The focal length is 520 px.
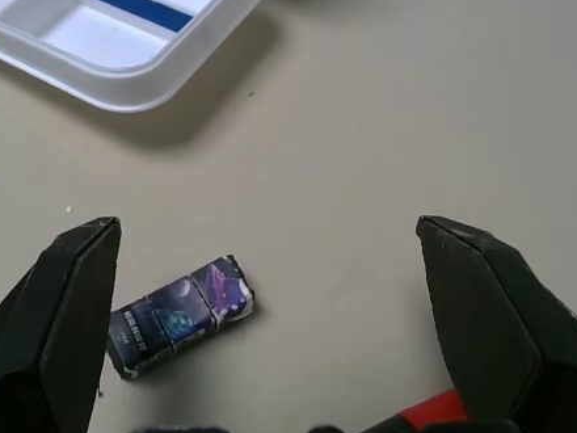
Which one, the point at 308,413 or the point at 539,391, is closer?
the point at 539,391

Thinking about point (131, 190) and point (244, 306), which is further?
point (131, 190)

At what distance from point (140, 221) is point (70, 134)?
0.043 meters

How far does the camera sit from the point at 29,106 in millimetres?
174

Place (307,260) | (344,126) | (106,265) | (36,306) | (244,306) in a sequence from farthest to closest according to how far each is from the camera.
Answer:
(344,126) > (307,260) > (244,306) > (106,265) > (36,306)

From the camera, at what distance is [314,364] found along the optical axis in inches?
5.75

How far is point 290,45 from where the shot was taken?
202mm

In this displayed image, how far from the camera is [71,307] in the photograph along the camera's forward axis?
0.278 feet

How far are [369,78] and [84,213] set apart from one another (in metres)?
0.113

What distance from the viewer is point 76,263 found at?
0.092 meters

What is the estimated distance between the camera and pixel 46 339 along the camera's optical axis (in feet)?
0.248

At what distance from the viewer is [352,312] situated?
0.154 meters

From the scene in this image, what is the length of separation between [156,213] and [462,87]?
0.394 ft

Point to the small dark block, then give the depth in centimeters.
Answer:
(181,314), 13.3 centimeters

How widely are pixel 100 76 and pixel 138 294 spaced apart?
0.068 m

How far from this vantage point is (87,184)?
0.537 ft

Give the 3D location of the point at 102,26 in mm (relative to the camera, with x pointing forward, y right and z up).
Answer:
(199, -75, 77)

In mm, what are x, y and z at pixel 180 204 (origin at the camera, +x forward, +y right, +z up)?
(165, -35, 4)
